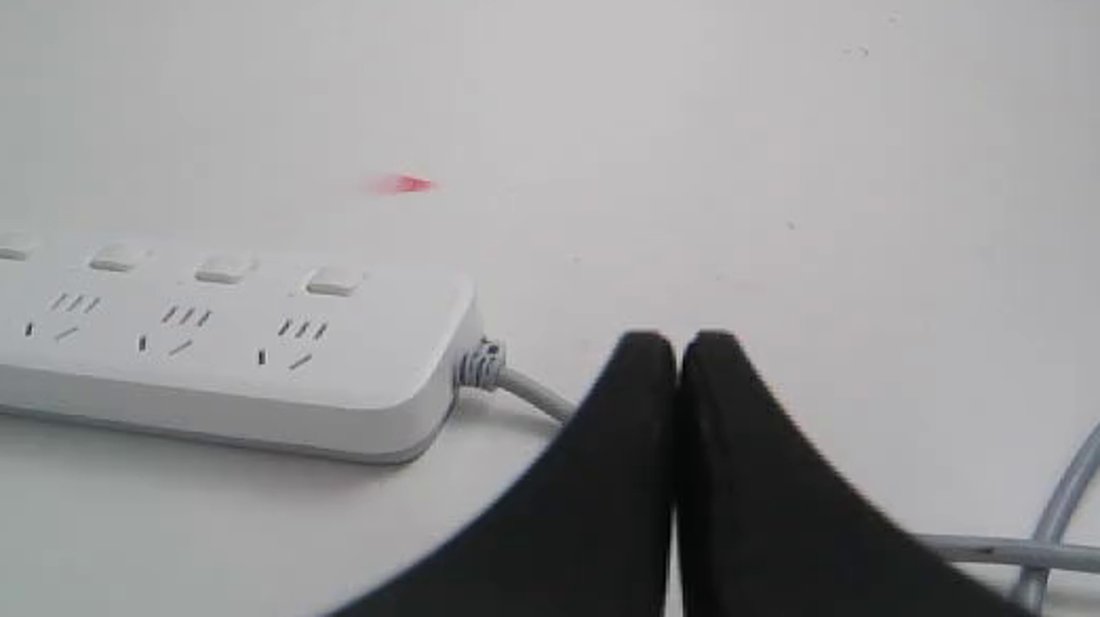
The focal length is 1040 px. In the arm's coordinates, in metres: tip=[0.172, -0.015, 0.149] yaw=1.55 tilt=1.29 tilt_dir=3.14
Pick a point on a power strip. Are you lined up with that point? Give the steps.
Power strip: at (213, 346)
Going straight down, the gripper lands: below the picture
Error right in the picture ≈ -0.151 m
Error up in the picture ≈ 0.164 m
Picture right, in the arm's axes = (cos(yaw), sin(yaw)) = (cos(1.55), sin(1.55)) = (0.021, 1.000)
Picture up, in the arm's axes = (-sin(yaw), cos(yaw)) = (-1.000, 0.021)
Move = error right · picture right + error up · picture up = -0.151 · (0.021, 1.000) + 0.164 · (-1.000, 0.021) = (-0.167, -0.148) m
New position = tip + move = (0.172, -0.015) + (-0.167, -0.148) = (0.005, -0.163) m
Length of the move = √((-0.167)² + (-0.148)²) = 0.223 m
Lined up (within 0.02 m)? 0.223 ≥ 0.02, so no
